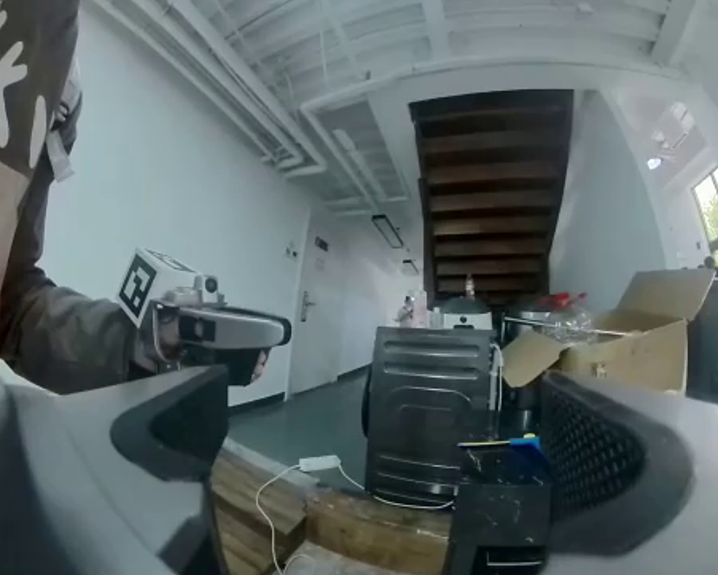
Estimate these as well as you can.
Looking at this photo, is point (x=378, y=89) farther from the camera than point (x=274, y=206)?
No.
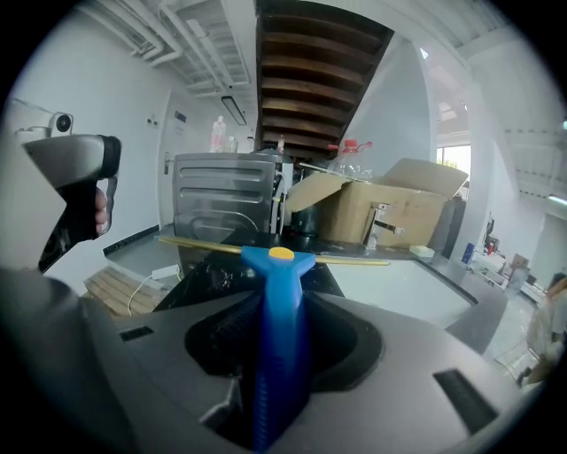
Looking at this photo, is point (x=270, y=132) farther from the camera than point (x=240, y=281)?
Yes.
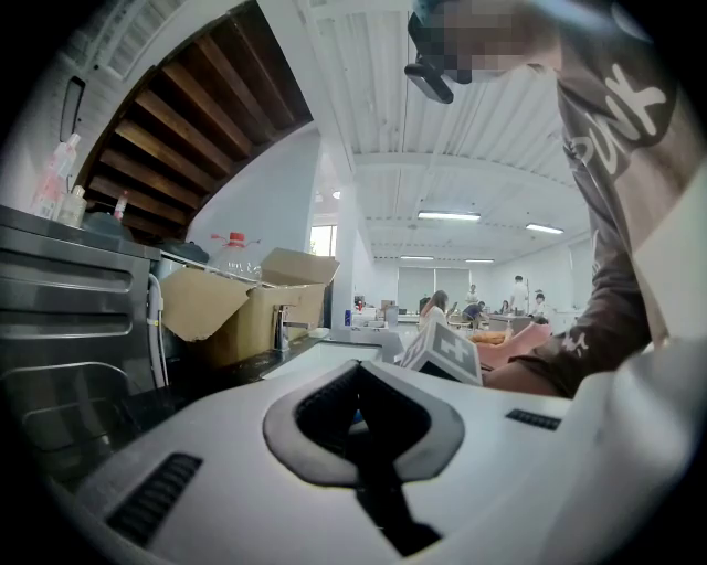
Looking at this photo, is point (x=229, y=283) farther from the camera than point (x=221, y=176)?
No.
